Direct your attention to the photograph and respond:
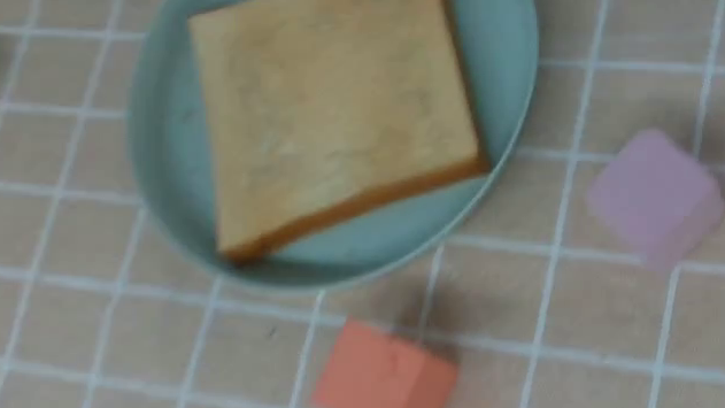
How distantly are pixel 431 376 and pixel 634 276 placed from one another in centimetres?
8.6

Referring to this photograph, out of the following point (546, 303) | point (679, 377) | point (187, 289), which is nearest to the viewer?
point (679, 377)

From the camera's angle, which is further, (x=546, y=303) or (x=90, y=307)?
(x=90, y=307)

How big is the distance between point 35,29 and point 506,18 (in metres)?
0.249

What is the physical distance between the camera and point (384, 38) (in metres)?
0.446

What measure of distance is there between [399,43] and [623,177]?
4.87 inches

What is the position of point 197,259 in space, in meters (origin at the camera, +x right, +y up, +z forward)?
(-0.068, -0.023, 0.447)

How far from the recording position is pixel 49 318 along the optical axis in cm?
49.1

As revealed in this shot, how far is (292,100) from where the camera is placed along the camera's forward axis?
45.5cm

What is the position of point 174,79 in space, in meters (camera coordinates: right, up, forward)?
(-0.084, 0.056, 0.502)

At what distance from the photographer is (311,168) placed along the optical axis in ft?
1.439

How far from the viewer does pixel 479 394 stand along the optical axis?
39.4 cm

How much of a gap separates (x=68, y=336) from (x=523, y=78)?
0.231m

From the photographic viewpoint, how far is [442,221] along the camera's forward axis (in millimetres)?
422

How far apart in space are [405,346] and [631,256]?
9.3cm

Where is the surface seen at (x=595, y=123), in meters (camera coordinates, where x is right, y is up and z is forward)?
(0.093, 0.033, 0.413)

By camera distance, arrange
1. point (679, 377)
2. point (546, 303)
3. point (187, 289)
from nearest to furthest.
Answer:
1. point (679, 377)
2. point (546, 303)
3. point (187, 289)

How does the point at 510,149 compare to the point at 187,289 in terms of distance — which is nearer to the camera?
the point at 510,149

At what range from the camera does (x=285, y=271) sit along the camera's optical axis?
0.442 meters

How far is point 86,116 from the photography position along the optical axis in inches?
20.63

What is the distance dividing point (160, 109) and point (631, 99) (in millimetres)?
214

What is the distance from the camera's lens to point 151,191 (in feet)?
1.549

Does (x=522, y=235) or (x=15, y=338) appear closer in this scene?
(x=522, y=235)
